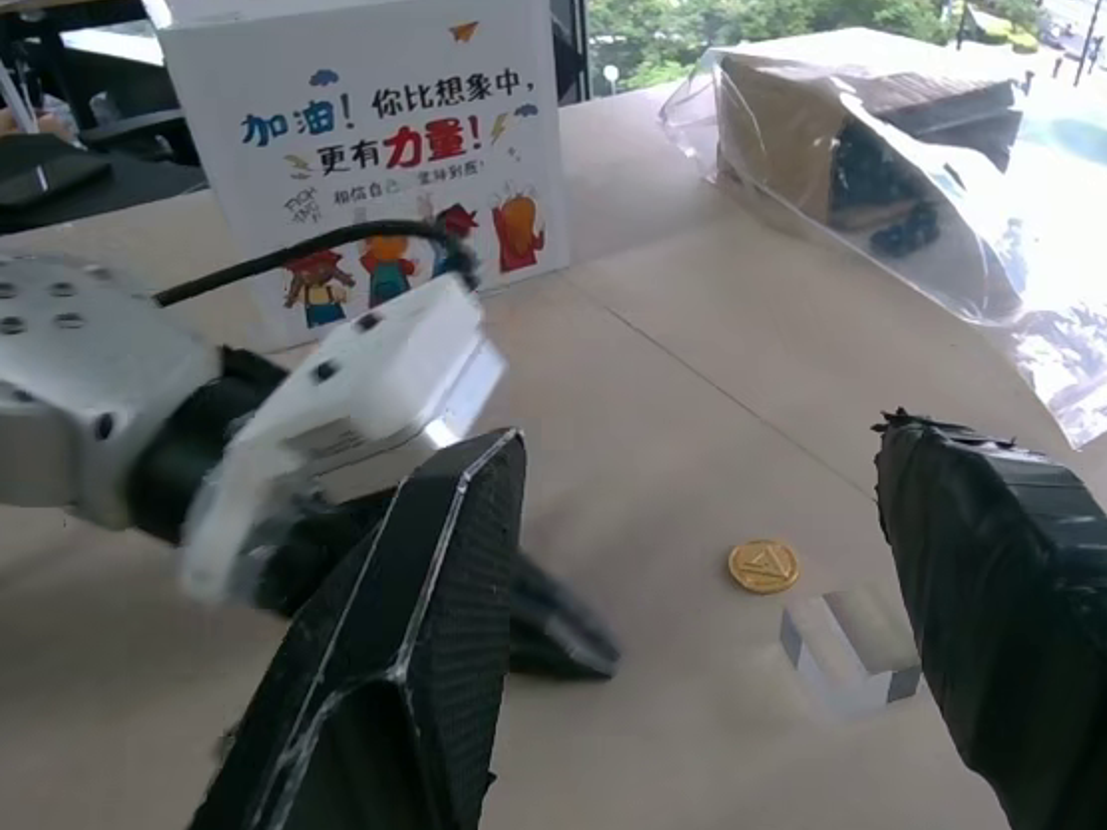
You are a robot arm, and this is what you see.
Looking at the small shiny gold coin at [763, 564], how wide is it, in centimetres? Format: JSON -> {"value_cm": 2.3}
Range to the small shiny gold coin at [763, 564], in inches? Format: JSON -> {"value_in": 10.2}
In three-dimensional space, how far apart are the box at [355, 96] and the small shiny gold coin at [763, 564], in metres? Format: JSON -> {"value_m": 0.253}
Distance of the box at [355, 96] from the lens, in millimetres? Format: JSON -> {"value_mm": 332}
